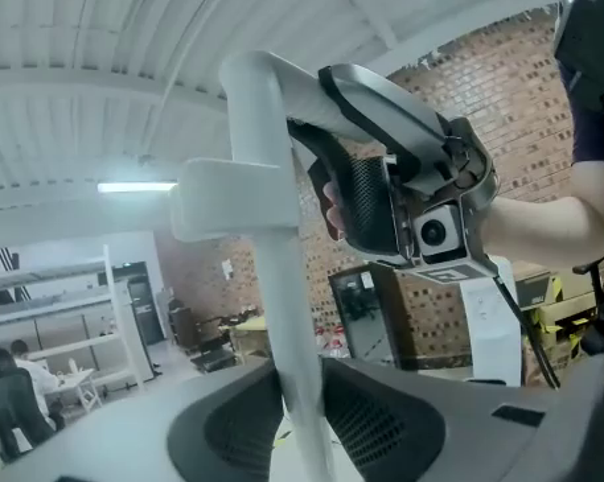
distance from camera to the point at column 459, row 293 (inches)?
49.1 in
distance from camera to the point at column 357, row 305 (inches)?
52.9 in
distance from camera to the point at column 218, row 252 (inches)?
134.9 in
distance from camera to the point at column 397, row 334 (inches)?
49.3 in
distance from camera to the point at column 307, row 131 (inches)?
5.2 in
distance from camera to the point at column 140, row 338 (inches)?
102.6 in
